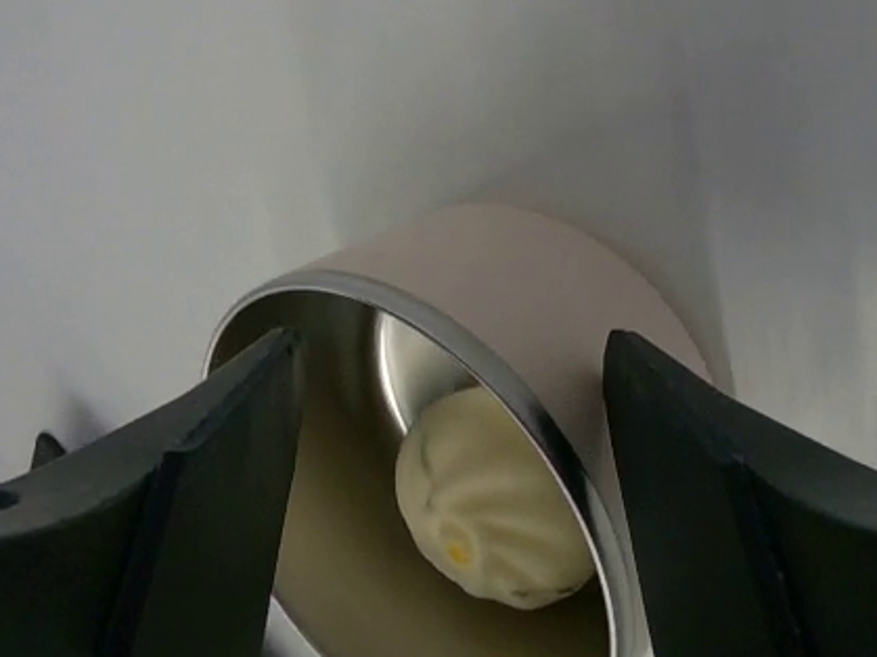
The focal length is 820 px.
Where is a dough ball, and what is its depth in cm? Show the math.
Pixel: (488, 515)
Opposite edges: (432, 403), (534, 607)
Apparent size = √((534 - 432)² + (607 - 403)²) = 228 px
Physical size ≈ 5.2 cm
Distance from the camera = focal length × physical size / apparent size = 820 × 5.2 / 228 = 18.7 cm
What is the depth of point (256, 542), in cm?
11.4
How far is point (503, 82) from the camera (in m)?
0.198
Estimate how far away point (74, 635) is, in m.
0.061
